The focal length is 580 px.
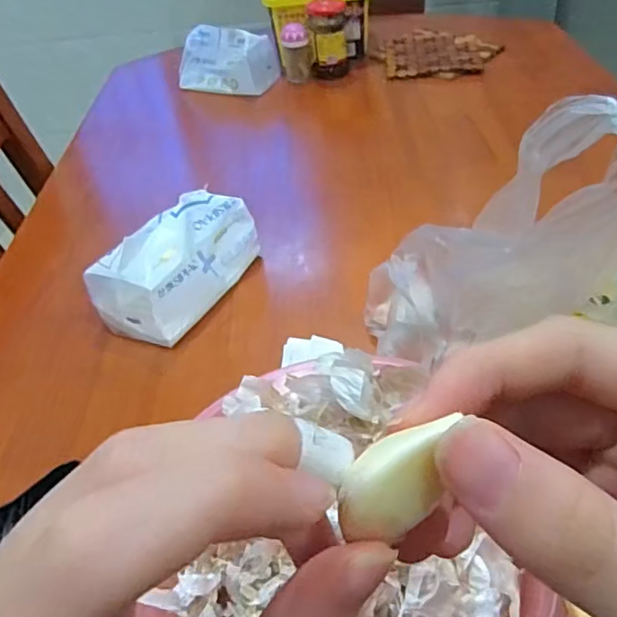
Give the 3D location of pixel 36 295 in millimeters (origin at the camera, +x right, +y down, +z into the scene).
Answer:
(-291, -15, 649)

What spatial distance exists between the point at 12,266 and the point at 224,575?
509 mm

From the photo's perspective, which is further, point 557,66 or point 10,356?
point 557,66

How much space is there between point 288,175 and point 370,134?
0.531 ft

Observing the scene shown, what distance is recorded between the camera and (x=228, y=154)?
814mm

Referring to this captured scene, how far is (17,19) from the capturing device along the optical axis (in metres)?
1.80

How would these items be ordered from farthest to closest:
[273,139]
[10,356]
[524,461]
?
[273,139] → [10,356] → [524,461]

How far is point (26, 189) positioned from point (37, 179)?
0.105ft

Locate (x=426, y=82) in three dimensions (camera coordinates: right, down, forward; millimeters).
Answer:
(201, -382, 947)

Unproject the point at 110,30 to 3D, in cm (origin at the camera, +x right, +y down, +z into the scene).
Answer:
(-60.2, -86.7, 182.6)

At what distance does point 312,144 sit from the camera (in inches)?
32.95

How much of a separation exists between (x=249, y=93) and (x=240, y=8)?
879 millimetres

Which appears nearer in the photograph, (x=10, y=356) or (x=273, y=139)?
(x=10, y=356)

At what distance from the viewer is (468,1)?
1.78 metres

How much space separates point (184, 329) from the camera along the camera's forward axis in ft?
1.85

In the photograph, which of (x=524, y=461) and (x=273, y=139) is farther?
(x=273, y=139)

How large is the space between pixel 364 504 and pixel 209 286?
1.629ft

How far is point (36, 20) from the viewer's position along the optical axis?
1.81 m

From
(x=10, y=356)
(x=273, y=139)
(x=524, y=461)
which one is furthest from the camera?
(x=273, y=139)

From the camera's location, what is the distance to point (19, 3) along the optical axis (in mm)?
1796

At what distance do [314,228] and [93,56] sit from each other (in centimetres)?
152.5

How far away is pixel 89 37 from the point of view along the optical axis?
183.4 centimetres

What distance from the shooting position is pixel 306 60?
1000 millimetres
